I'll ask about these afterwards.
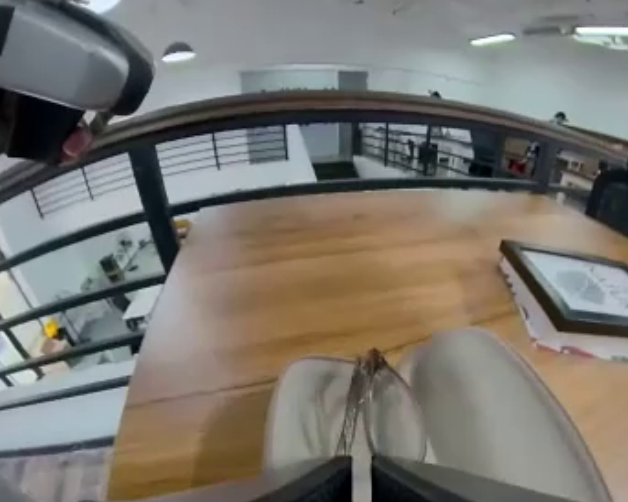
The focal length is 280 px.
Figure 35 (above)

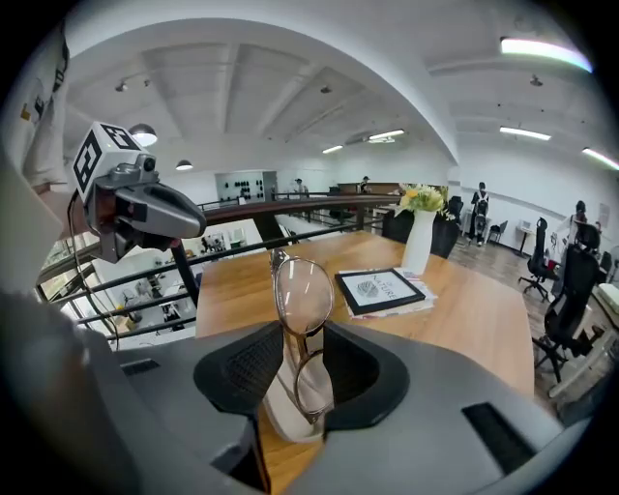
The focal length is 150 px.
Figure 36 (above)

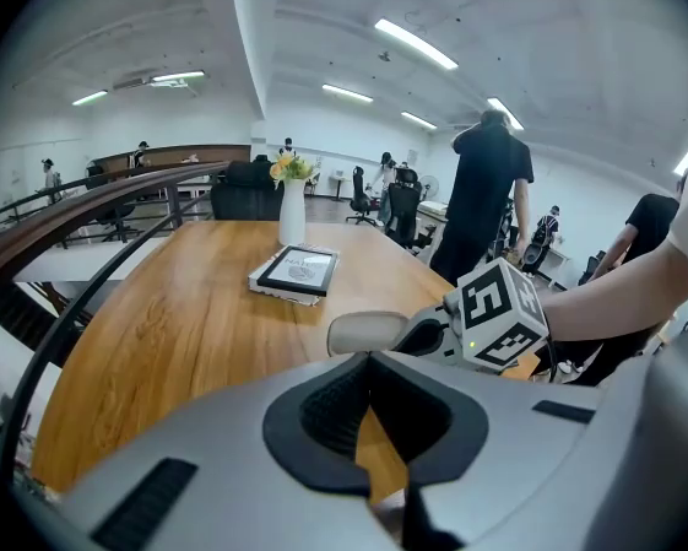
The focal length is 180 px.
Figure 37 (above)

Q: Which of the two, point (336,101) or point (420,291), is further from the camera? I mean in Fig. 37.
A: point (336,101)
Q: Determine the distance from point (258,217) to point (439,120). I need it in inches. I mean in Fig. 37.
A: roughly 262.7 inches
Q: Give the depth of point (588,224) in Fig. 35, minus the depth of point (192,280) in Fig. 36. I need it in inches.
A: -4.6 inches
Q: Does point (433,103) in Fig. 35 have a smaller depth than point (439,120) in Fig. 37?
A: yep
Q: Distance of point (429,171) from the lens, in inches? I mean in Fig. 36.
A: roughly 148.2 inches
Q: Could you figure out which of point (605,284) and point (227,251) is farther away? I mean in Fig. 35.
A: point (227,251)
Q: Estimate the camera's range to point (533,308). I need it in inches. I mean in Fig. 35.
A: roughly 8.5 inches
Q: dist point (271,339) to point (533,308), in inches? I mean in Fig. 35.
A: roughly 10.1 inches
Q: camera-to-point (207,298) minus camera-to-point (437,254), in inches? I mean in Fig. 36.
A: roughly -10.4 inches
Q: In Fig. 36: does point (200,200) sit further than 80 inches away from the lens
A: yep
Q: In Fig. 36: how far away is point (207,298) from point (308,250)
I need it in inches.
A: roughly 18.2 inches
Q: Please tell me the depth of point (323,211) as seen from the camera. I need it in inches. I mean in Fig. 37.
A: roughly 176.6 inches
